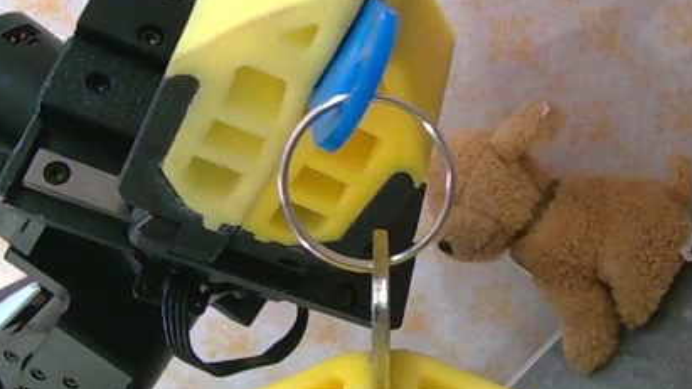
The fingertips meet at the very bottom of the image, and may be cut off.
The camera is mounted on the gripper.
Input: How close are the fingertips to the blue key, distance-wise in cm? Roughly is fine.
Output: 5 centimeters
